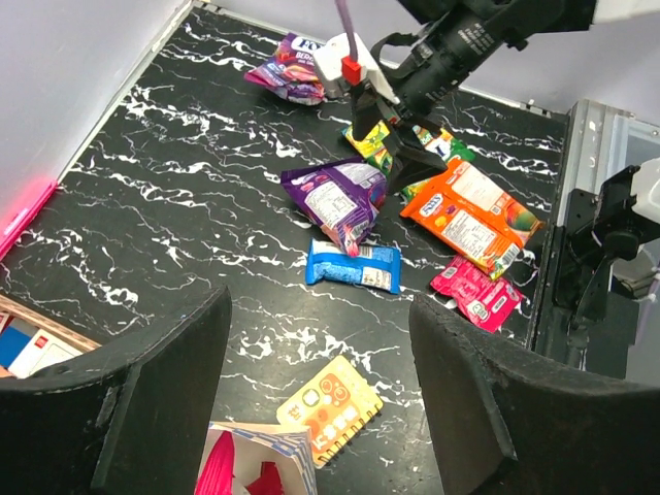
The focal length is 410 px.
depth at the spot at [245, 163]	0.622 m.
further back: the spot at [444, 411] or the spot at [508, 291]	The spot at [508, 291].
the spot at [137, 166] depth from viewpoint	0.612 m.
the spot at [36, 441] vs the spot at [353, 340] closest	The spot at [36, 441].
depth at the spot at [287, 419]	0.476 m.
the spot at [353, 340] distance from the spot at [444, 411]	0.426 m.
